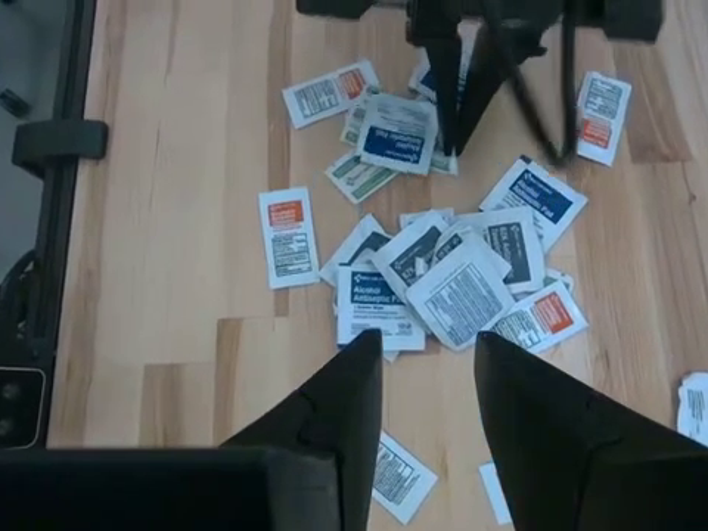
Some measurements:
Question: Does the spot at pixel 565,272 appear closer to the camera than the spot at pixel 98,123 in this picture?
Answer: yes

Question: Does the spot at pixel 584,130 appear closer to the camera than the spot at pixel 698,407 in this picture?
Answer: no

Question: I want to know how far the spot at pixel 505,140 is from the camera. Tell me briefly.
Answer: About 30.5 cm.

Question: How far off is the spot at pixel 245,36 from whoever took this picture? Tell me briefly.
Answer: Around 34.0 cm.

Question: If I'm looking through this camera, how far away is the spot at pixel 64,320? Tell me briefly.
Answer: Maybe 30.4 cm.

Question: In three-dimensional space, how far apart are the spot at pixel 98,123 and the spot at pixel 565,272? Tell me briefly.
Answer: My estimate is 31.6 cm.

